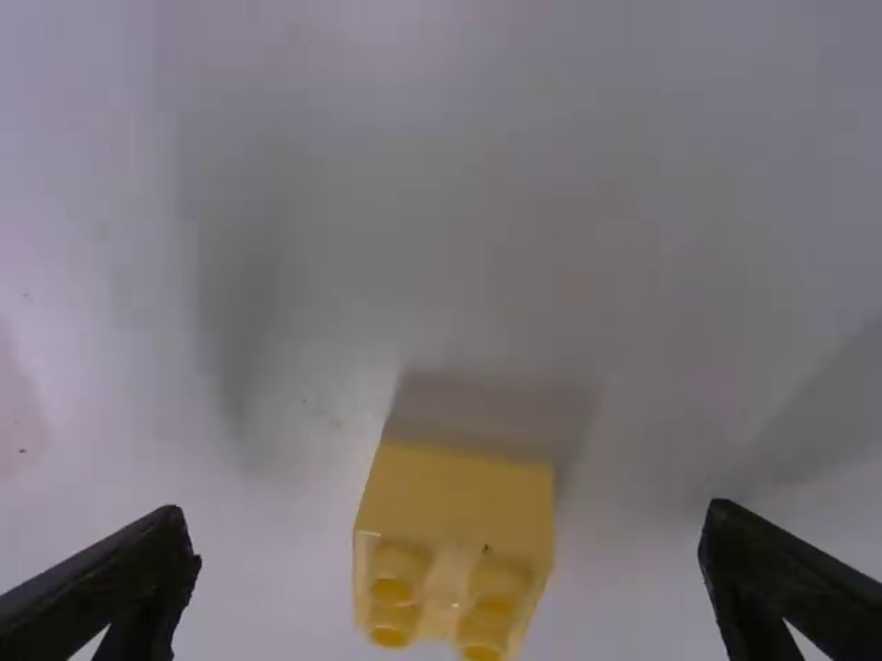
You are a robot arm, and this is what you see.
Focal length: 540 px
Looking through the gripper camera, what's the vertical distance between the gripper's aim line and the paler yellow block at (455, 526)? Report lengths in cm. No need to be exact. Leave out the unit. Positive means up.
1
